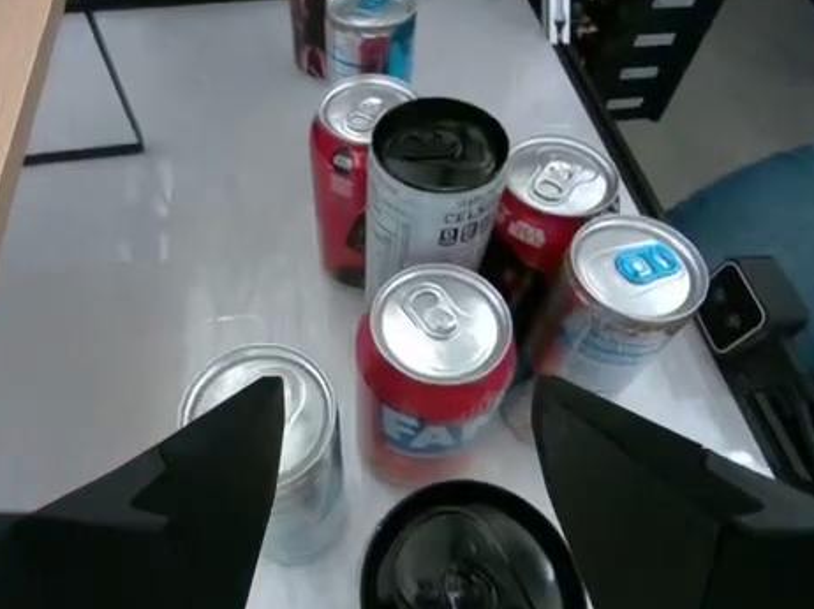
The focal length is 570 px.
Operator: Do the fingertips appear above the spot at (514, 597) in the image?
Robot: Yes.
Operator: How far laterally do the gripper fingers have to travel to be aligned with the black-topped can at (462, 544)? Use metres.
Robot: Maybe 0.018 metres right.
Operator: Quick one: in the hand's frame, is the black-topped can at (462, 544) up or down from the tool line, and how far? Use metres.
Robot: Move the gripper 0.053 metres down.
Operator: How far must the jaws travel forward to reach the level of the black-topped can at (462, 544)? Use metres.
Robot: The black-topped can at (462, 544) is 0.018 metres ahead.
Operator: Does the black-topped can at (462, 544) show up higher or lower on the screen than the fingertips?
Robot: In the picture, the black-topped can at (462, 544) appears lower than the fingertips.
